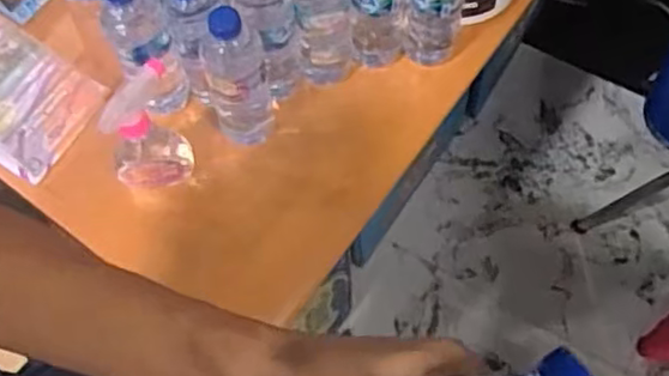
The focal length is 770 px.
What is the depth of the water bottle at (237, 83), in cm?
85.9
